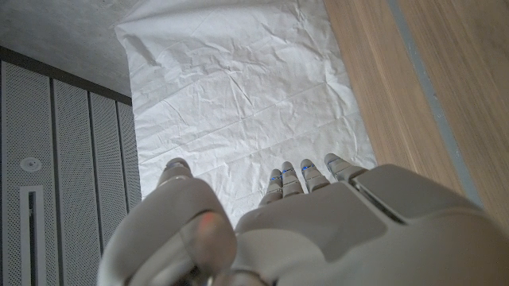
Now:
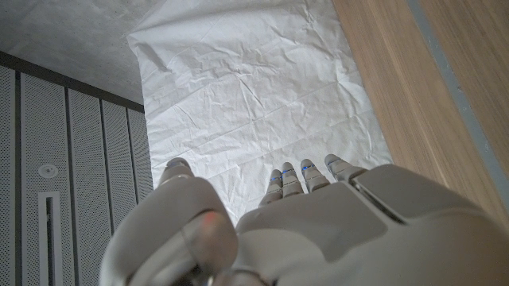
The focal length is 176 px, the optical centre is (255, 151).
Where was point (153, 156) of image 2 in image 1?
[140, 151]
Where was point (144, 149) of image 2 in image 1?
[132, 144]
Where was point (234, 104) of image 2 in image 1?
[223, 101]
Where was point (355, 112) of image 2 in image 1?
[343, 113]
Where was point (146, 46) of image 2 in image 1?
[135, 38]
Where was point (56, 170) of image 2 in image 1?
[40, 164]
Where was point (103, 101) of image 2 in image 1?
[92, 93]
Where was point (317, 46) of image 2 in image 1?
[307, 46]
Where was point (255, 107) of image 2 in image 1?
[245, 105]
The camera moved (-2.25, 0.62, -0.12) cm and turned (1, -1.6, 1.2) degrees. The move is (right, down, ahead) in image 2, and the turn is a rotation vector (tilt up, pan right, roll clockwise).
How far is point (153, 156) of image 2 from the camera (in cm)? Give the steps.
Same point in image 1: (140, 151)
Lens distortion: small
With the camera's turn undone = (140, 151) rotated by (-1, 1.6, -1.2) degrees = (147, 156)
Disparity in x = 147 − 153 = -6 px, too small to triangulate
Estimated depth ≈ 74.5 cm
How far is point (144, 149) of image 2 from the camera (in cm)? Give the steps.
Same point in image 1: (132, 144)
Lens distortion: small
With the camera's turn undone = (132, 144) rotated by (-1, 1.6, -1.2) degrees = (139, 150)
Disparity in x = 139 − 144 = -5 px, too small to triangulate
Estimated depth ≈ 161.1 cm
